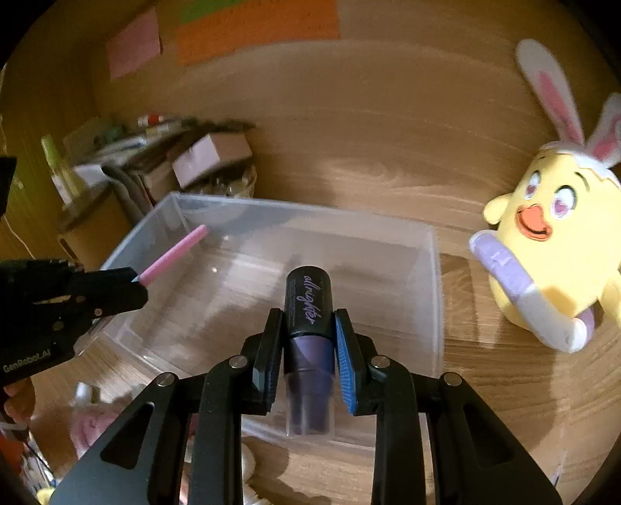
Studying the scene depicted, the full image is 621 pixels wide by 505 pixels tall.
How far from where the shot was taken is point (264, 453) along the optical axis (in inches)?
5.04

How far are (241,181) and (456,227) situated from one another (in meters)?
0.27

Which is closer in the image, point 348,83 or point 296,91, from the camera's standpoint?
point 348,83

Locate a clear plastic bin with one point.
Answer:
(435, 295)

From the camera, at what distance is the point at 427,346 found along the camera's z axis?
117mm

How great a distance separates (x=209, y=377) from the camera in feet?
0.22

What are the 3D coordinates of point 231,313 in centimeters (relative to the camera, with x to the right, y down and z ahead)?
(-6.9, 5.2, 21.2)

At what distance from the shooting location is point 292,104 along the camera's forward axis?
0.744ft

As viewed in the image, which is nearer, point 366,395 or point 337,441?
point 366,395

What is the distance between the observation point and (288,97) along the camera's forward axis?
0.22 metres

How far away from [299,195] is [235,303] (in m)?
0.17

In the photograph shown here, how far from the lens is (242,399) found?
65mm

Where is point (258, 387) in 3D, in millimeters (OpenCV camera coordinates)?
(-16, 42, 70)

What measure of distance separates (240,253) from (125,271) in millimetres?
137

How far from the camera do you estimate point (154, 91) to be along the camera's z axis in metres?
0.24

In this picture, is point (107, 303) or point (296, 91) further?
point (296, 91)

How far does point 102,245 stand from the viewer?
7.74 inches

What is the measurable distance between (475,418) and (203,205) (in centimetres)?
25.3
